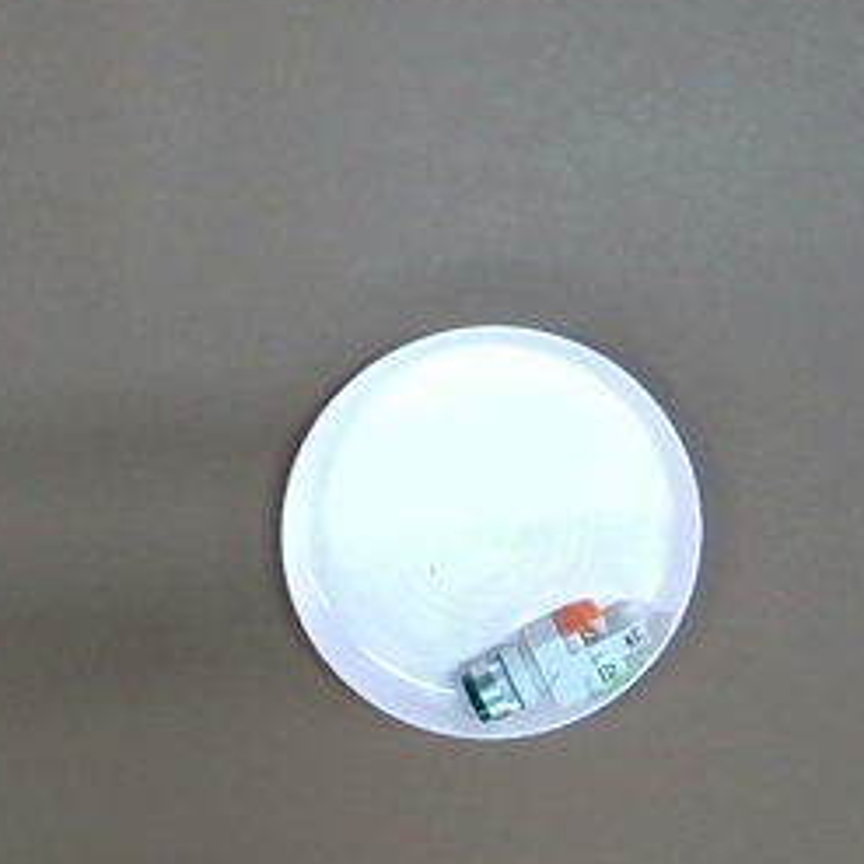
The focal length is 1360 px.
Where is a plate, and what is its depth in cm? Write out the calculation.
Position in the image: (487, 477)
Opposite edges: (285, 531), (701, 531)
Size in pixels = 701 - 285 = 416 px
True size: about 18.4 cm
Distance = focal length * true size / size in pixels = 1360 * 18.4 / 416 = 60.2 cm
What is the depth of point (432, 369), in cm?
59.8
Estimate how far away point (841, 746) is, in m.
0.623
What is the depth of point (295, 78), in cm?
58.9
